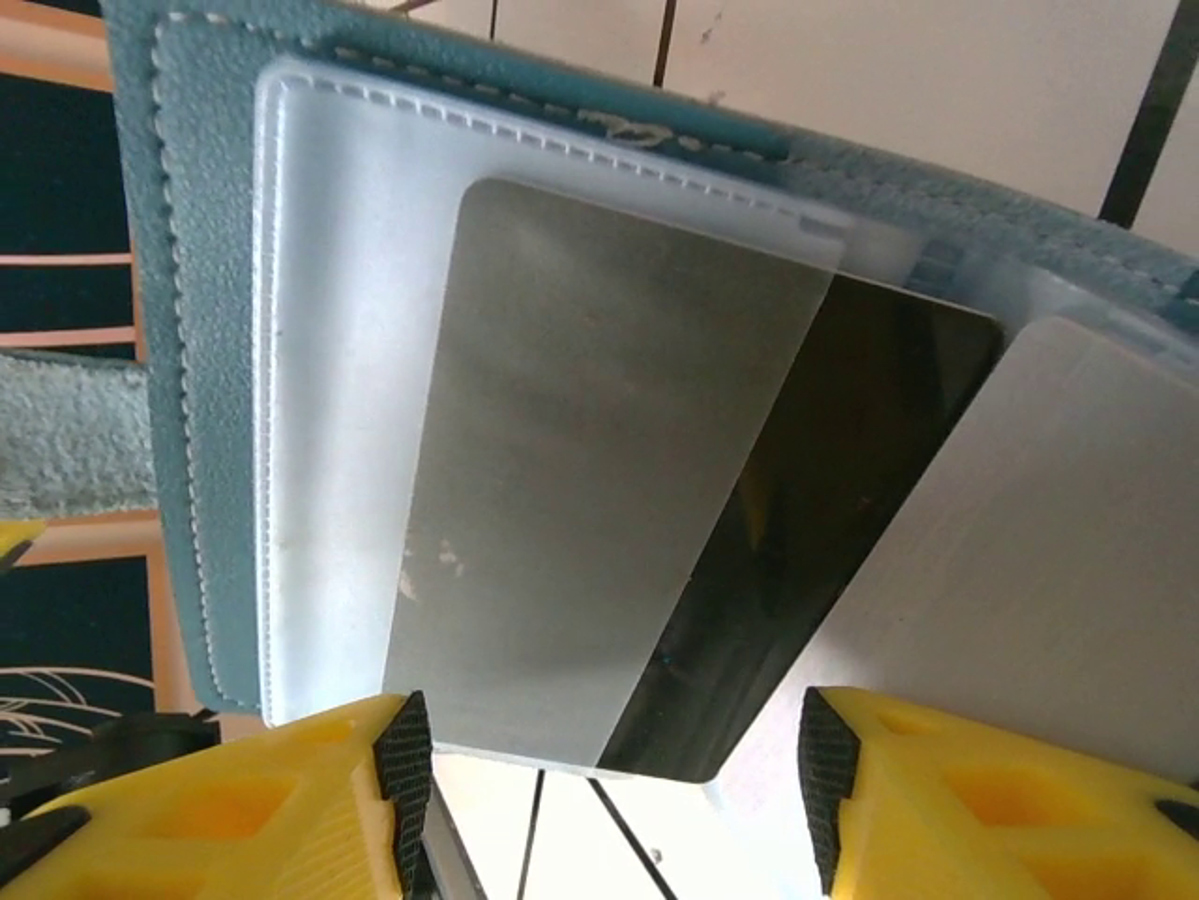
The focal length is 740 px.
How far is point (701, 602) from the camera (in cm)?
10.5
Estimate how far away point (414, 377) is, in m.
0.081
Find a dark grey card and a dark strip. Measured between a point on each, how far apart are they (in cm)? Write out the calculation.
Dark grey card: pixel (619, 347), depth ≈ 8.0 cm
Dark strip: pixel (1138, 160), depth ≈ 8.1 cm
Gap across the image ≈ 6.1 cm
Depth gap = 8.1 − 8.0 = 0.1 cm
Straight-line distance = √(gap across the image² + depth gap²) = √(6.1² + 0.1²) = 6.1 cm
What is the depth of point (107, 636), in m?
0.615
